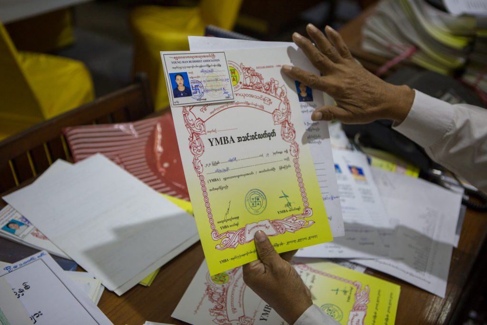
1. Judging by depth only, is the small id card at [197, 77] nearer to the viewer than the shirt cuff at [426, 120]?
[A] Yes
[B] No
[A]
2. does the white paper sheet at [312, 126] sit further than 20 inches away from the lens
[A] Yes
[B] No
[A]
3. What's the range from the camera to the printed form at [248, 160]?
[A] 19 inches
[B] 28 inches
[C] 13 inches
[B]
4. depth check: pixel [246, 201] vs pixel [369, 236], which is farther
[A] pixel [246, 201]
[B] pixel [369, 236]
[B]
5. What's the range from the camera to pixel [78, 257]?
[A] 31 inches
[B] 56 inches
[A]
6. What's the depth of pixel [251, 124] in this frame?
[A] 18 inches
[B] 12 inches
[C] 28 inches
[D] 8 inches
[C]
